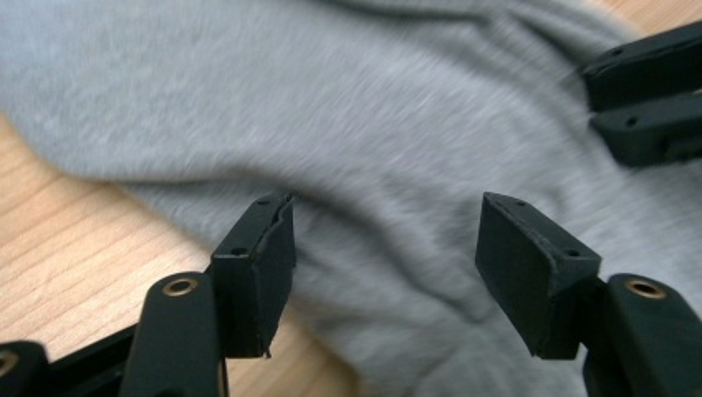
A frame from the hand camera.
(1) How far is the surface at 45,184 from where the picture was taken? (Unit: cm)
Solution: 13.9
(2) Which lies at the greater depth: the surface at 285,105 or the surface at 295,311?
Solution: surface at 285,105
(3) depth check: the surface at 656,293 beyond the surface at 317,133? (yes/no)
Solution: No
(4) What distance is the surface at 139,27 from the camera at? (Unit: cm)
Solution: 15.2
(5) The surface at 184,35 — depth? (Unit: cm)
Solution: 15.2
